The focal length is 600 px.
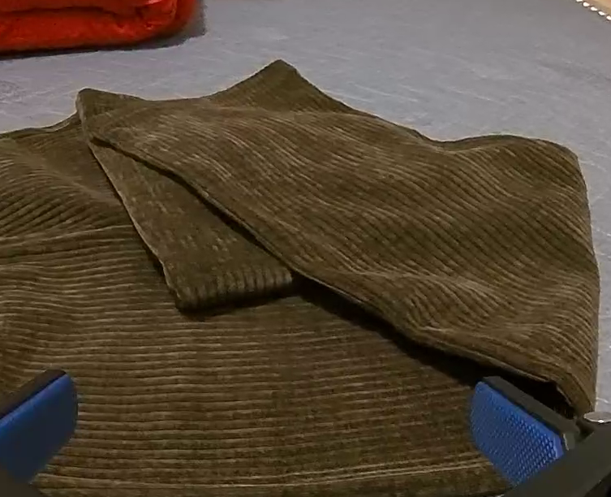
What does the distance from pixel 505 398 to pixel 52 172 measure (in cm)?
45.1

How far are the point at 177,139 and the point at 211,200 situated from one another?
9.1 centimetres

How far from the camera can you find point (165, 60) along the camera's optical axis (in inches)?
30.14

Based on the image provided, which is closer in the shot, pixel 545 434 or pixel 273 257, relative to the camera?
pixel 545 434

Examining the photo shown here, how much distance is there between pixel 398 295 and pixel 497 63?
0.548 meters

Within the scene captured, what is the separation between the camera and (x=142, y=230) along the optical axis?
0.405 metres

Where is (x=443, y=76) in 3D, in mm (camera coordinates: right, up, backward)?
(175, 215, -731)

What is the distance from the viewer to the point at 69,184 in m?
0.457

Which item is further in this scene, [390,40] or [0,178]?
[390,40]

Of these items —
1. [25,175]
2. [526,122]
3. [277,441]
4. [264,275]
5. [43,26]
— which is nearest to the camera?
[277,441]

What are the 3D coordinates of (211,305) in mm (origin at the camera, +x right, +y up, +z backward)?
(-59, -36, -379)

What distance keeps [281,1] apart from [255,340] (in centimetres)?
81.0

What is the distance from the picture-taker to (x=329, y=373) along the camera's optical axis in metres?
0.340

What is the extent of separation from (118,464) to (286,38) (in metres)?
0.689

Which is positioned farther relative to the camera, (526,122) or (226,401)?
(526,122)

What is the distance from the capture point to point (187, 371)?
1.109 ft

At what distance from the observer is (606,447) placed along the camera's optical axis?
0.266 ft

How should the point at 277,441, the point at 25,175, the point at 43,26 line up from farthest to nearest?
1. the point at 43,26
2. the point at 25,175
3. the point at 277,441

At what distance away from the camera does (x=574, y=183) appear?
0.443 m

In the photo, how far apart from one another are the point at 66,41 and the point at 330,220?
600 millimetres

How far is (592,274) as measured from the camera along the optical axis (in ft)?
1.273

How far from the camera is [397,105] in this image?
2.143ft

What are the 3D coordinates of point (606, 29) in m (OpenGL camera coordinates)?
(0.566, 0.404, -0.982)
